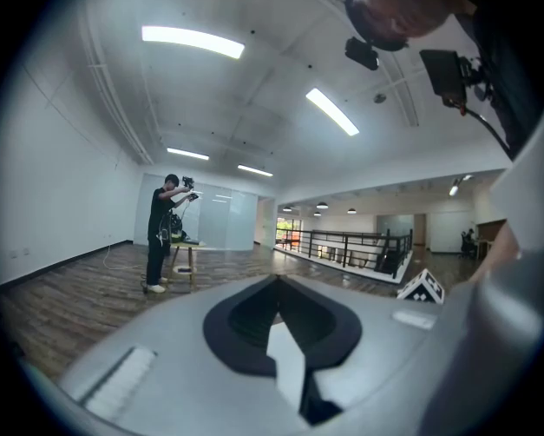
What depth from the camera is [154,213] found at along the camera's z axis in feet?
4.377

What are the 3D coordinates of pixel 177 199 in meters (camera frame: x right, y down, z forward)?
(-2.867, -0.543, 3.458)

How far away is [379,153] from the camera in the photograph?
7.701 ft

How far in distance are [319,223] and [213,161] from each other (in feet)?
15.527

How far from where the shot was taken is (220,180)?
415.3cm

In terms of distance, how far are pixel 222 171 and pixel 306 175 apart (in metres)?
2.868

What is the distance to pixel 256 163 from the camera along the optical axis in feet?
14.890

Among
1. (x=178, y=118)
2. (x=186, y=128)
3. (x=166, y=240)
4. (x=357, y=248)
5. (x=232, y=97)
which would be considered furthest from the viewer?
(x=357, y=248)

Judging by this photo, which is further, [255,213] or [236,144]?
[255,213]

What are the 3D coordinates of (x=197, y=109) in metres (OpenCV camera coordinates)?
(-1.677, -2.390, 2.160)

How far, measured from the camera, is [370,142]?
2505mm

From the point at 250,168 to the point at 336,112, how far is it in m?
2.724

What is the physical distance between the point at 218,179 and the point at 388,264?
5744 millimetres

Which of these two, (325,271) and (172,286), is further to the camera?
(325,271)

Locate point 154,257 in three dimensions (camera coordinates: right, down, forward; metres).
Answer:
(-1.473, 0.513, 1.305)

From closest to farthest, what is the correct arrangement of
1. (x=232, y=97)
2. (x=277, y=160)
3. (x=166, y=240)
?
(x=166, y=240), (x=232, y=97), (x=277, y=160)

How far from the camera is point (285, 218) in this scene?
533.7cm

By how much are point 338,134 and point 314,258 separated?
3630 millimetres

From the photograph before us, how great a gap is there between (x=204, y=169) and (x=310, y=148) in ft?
11.150

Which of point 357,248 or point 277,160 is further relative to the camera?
point 277,160

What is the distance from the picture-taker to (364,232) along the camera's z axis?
429.2 centimetres

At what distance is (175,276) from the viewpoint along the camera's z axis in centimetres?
178.7

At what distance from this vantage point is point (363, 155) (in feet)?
8.815
